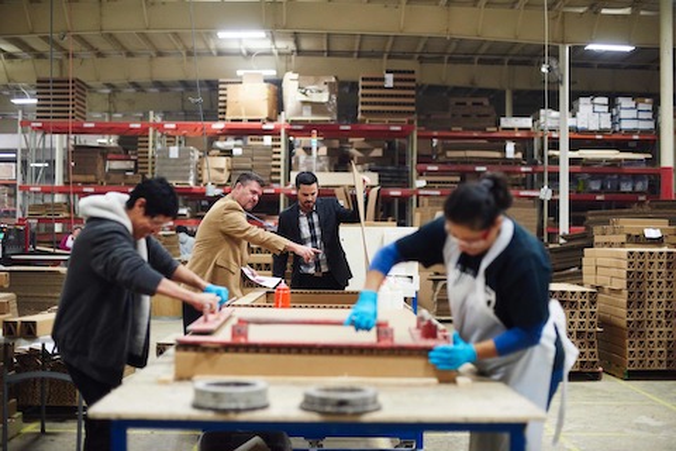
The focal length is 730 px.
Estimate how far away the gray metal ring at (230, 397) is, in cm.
238.9
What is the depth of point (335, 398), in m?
2.389
